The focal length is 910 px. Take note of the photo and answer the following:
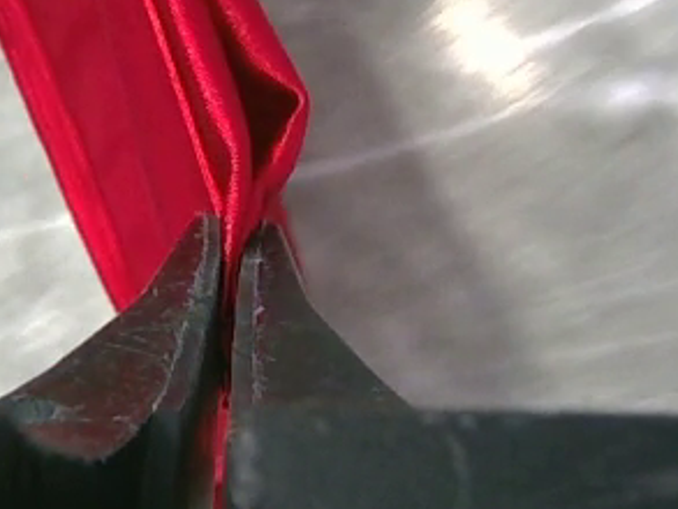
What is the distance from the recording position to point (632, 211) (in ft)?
0.966

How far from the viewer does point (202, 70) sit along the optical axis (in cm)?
16.0

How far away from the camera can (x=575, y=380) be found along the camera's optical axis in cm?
29.8

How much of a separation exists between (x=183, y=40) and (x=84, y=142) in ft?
0.621

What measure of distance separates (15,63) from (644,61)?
9.34 inches

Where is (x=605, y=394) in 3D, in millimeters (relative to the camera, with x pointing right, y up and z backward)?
(82, -42, -296)

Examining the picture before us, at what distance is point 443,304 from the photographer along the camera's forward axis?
30.9cm

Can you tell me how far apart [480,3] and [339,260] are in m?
0.101

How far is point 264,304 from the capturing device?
107 mm

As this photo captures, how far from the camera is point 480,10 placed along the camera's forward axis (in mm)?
308

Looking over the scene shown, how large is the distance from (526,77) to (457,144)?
0.032 metres

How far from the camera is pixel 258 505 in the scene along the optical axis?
3.3cm

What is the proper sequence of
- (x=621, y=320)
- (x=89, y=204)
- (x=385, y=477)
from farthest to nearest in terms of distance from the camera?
(x=89, y=204) → (x=621, y=320) → (x=385, y=477)

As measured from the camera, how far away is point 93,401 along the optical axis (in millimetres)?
79

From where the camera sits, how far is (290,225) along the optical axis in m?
0.323

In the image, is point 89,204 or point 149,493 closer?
point 149,493

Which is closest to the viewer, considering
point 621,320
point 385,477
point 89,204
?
point 385,477

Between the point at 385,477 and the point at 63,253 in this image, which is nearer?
the point at 385,477

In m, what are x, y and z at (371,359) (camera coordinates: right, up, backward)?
(0.010, -0.034, -0.315)

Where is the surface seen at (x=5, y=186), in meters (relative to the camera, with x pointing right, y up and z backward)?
(-0.133, 0.027, -0.355)

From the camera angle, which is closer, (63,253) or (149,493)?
(149,493)

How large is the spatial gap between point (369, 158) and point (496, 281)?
59mm

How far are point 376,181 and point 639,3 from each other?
0.341 feet
